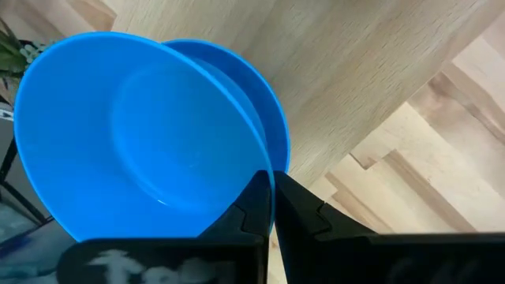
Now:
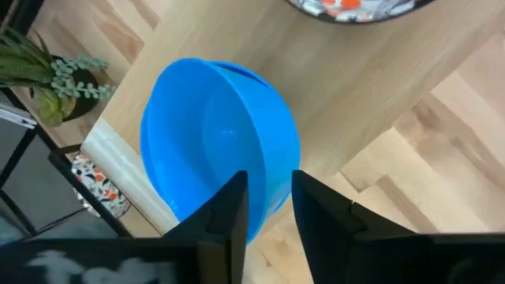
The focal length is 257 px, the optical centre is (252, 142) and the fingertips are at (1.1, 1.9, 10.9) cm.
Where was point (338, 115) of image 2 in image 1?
[345, 93]
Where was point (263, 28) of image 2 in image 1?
out of view
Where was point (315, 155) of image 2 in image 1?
[319, 140]
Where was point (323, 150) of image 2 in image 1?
[329, 133]
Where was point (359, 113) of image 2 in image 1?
[369, 89]
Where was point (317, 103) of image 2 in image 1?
[320, 80]
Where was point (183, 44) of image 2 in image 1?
[160, 17]
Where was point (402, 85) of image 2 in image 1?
[420, 53]
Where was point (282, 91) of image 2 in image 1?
[276, 69]
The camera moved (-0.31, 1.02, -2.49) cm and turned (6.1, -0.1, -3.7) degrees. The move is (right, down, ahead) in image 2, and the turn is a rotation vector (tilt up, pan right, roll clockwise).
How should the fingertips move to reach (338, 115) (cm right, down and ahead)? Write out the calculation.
Same point in image 1: (345, 93)
Lens distortion: small
Corrected for the turn = (345, 93) rotated by (-6.1, 0.1, 3.7) degrees = (346, 127)
Parallax in y = 127 − 115 = 12 px
Pixels from centre = 127 − 142 = -15 px
Depth = (focal length × move down − pixels from centre × move ahead) ÷ parallax = (257 × 1.02 − (-15) × (-2.49)) ÷ 12 = (262.14 − 37.35) ÷ 12 = 224.79 ÷ 12 = 18.7 cm
Right of the camera = (x − centre x) × depth ÷ focal length = (338 − 252) × 18.7 ÷ 257 = 6.3 cm
Down from the camera = (y − centre y) × depth ÷ focal length = (115 − 142) × 18.7 ÷ 257 = -2.0 cm
Offset = (right, down, depth) − fingertips = (6.3, -2.0, 18.7) − (1.1, 1.9, 10.9) = (5.2, -3.9, 7.8) cm
Between the fingers? no
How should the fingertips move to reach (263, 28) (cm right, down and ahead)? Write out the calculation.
Same point in image 1: out of view, so can't triangulate
Estimated depth ≈ 20.7 cm
Right of the camera = (x − centre x) × depth ÷ focal length = (263 − 252) × 20.7 ÷ 257 = 0.9 cm
Down from the camera = (y − centre y) × depth ÷ focal length = (28 − 142) × 20.7 ÷ 257 = -9.2 cm
Offset = (right, down, depth) − fingertips = (0.9, -9.2, 20.7) − (1.1, 1.9, 10.9) = (-0.2, -11.1, 9.8) cm
Between the fingers? no
